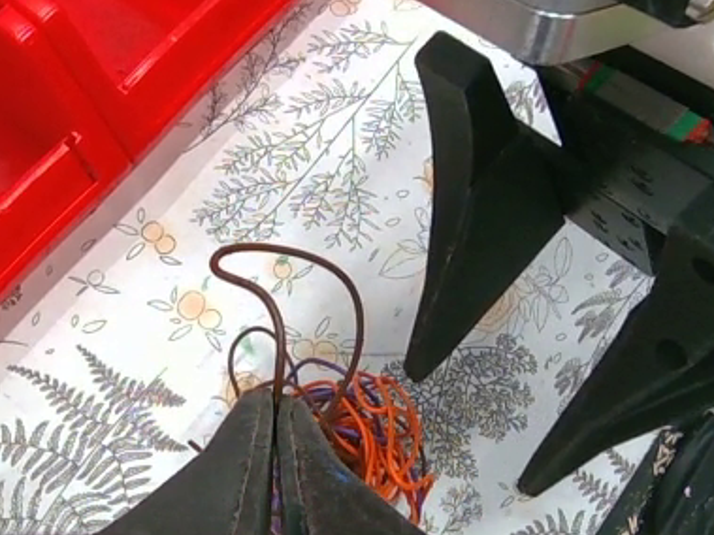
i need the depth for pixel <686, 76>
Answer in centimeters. 17.4
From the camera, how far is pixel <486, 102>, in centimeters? 20.3
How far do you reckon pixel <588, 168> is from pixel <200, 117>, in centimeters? 18.6
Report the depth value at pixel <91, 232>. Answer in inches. 12.1
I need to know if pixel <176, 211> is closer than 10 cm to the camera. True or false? false
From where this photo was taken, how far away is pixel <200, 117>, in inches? 13.3
